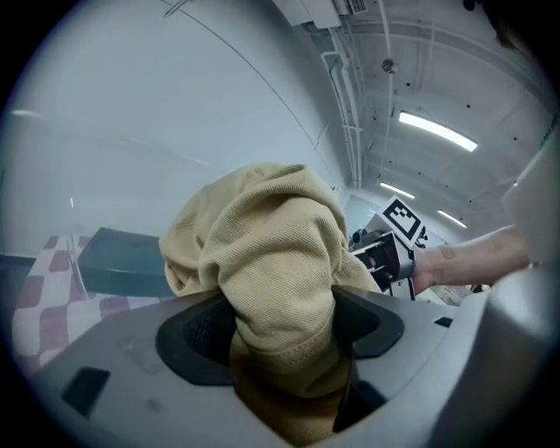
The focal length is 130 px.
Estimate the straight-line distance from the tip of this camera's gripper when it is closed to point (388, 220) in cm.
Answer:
15.5

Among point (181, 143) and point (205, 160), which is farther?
point (205, 160)

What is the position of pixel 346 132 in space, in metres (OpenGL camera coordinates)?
(1.230, 1.772, -2.132)

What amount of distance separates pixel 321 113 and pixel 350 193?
391.2 cm

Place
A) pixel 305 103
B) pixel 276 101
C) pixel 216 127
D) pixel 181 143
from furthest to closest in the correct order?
1. pixel 305 103
2. pixel 276 101
3. pixel 216 127
4. pixel 181 143

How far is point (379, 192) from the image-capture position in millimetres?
4515

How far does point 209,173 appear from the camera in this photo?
3.603 feet

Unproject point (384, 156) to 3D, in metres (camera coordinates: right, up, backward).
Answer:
(3.303, 2.193, -3.398)

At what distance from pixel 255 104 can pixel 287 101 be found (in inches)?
20.78

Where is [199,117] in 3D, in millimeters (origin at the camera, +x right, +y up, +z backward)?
(-658, 845, -784)

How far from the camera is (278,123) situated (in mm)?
1404

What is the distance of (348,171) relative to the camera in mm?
4418

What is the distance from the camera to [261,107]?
1.124 m

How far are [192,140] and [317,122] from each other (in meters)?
2.030

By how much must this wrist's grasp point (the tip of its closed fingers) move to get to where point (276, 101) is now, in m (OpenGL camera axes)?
(-0.084, 1.469, -1.093)

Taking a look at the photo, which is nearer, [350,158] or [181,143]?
[181,143]

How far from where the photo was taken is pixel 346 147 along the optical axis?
10.896 ft

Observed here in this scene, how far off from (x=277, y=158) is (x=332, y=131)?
1793 mm

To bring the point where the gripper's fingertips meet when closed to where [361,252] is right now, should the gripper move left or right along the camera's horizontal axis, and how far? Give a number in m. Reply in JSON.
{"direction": "right", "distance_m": 0.095}

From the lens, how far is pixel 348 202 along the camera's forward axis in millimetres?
5134

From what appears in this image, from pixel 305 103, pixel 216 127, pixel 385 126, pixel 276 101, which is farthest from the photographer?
pixel 385 126

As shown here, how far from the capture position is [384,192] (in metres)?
4.406

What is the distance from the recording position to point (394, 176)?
3896mm

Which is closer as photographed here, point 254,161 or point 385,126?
point 254,161

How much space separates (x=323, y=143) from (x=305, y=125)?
0.755 m

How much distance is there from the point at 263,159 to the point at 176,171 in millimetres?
978
